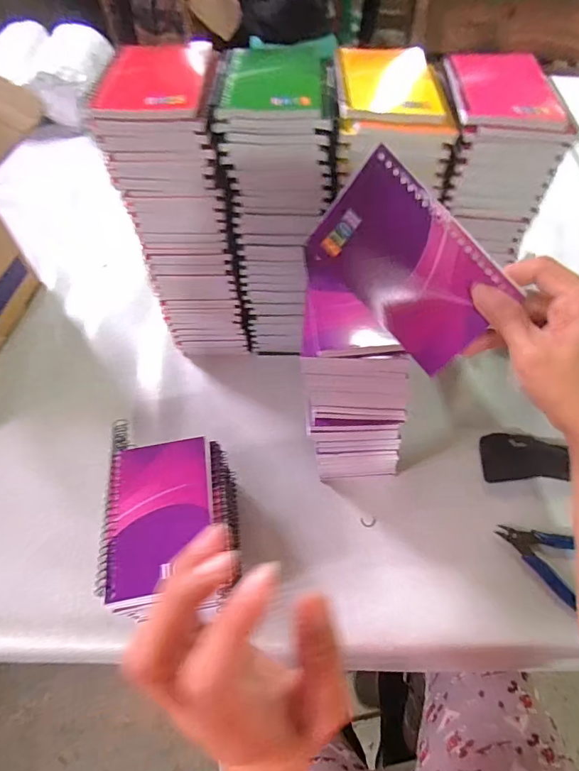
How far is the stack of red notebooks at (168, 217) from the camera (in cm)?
47.1
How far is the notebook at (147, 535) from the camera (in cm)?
36.4
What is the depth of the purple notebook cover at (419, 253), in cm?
29.4
